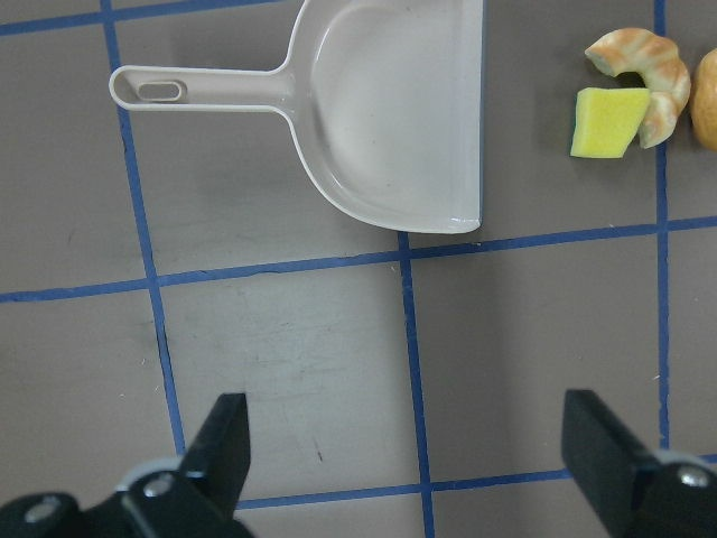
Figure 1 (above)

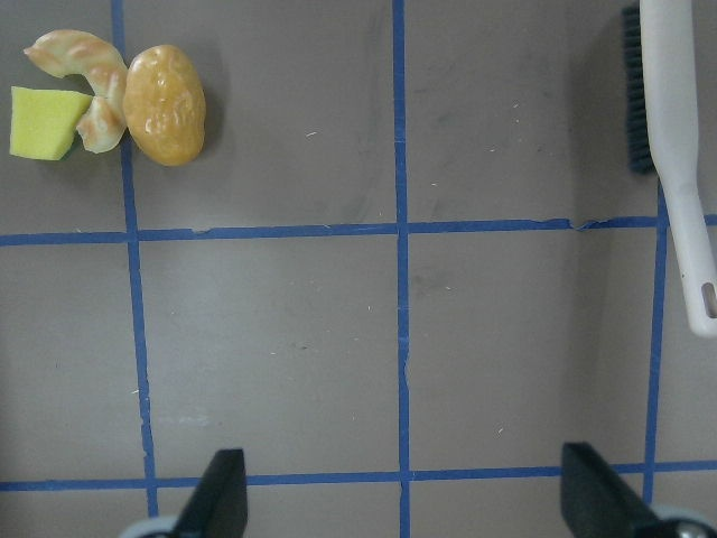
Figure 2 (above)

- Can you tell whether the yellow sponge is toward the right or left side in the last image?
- Left
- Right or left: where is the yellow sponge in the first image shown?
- Right
